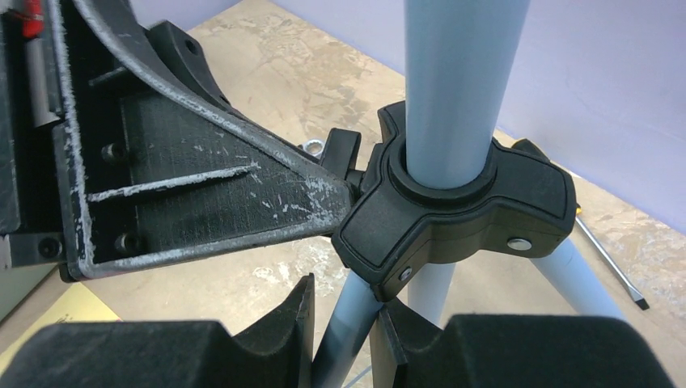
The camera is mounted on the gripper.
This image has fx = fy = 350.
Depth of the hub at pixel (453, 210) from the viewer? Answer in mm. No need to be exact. 92
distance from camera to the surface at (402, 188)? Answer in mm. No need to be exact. 90
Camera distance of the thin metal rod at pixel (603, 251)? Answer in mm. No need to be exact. 338
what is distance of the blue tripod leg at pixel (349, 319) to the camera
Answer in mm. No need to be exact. 100
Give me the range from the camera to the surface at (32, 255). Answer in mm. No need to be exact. 95
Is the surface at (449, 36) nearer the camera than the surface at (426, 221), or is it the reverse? surface at (449, 36)
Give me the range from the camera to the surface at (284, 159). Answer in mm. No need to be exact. 98
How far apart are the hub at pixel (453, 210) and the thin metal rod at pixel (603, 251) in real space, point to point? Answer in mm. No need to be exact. 335
